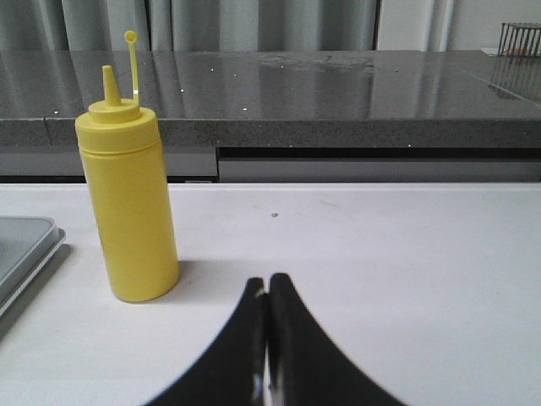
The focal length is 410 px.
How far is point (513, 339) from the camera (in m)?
0.32
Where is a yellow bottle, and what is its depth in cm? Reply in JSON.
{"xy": [128, 195], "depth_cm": 31.8}
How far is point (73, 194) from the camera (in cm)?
55.8
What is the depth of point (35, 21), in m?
1.04
